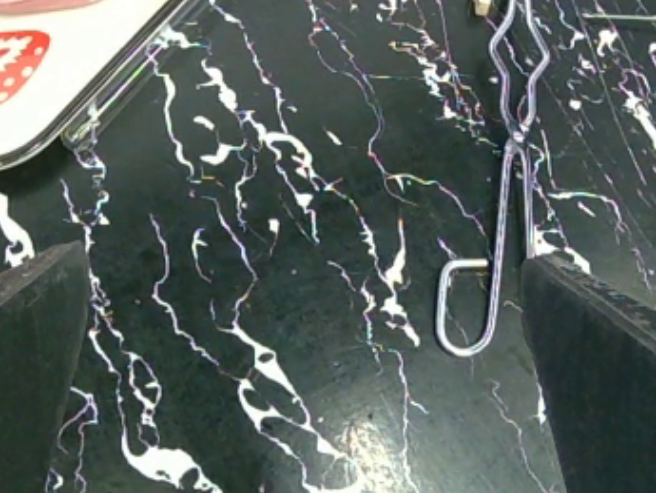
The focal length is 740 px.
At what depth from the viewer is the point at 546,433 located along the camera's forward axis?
358mm

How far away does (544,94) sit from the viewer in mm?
420

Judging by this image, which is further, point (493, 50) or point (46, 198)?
point (493, 50)

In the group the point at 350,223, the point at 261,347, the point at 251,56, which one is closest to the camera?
the point at 261,347

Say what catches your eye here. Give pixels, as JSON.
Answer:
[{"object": "bent wire tong", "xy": [506, 170]}]

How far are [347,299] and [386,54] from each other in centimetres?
14.6

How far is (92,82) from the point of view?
37.1 centimetres

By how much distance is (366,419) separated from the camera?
0.349 meters

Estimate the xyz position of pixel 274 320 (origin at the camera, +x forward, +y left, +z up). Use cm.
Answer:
(35.8, 2.5, -3.5)

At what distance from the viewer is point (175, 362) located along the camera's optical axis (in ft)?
1.135

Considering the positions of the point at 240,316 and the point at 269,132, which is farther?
the point at 269,132

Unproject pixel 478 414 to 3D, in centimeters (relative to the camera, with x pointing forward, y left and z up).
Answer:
(35.7, -7.0, -7.8)

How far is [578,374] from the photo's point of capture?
0.123 meters

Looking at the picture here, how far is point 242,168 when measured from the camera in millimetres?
381

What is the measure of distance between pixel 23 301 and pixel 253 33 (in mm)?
321

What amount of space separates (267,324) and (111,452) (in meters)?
0.088

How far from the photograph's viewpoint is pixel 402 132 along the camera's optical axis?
15.75 inches

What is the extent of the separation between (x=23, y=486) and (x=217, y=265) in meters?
0.246
